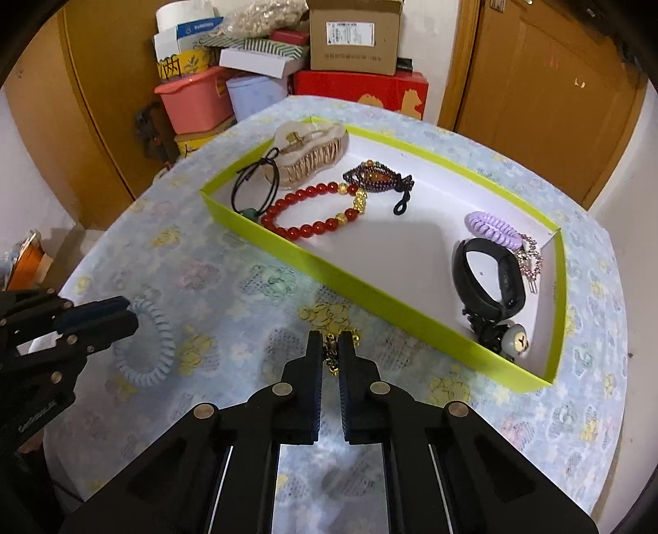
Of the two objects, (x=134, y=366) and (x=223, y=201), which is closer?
(x=134, y=366)

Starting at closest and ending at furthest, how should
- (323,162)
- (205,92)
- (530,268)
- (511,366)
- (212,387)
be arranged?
1. (511,366)
2. (212,387)
3. (530,268)
4. (323,162)
5. (205,92)

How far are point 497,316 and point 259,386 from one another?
0.15 m

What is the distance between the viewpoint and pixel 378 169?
0.686ft

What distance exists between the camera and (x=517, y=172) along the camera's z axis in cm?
24.7

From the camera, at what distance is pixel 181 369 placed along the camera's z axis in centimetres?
13.4

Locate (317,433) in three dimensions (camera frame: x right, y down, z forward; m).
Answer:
(-0.003, 0.049, 0.068)

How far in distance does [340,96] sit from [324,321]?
0.72 metres

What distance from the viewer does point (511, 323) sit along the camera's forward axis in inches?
5.68

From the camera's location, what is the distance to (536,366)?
116 millimetres

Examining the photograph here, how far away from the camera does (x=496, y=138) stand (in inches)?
26.66

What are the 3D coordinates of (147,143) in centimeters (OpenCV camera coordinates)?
(-58.1, -42.6, 58.1)

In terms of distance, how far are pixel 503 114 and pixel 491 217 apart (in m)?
0.80

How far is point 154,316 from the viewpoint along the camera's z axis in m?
0.12

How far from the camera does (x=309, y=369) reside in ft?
0.30

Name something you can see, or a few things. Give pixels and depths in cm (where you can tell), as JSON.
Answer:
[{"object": "black wristband", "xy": [490, 279], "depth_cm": 16.2}, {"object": "black hair tie", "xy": [250, 184]}, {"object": "red bead bracelet", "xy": [312, 217]}, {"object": "green tray", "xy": [370, 304], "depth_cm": 14.4}, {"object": "purple spiral tie", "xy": [493, 228]}]

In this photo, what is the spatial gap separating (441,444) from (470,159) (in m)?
0.31

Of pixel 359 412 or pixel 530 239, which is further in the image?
pixel 530 239
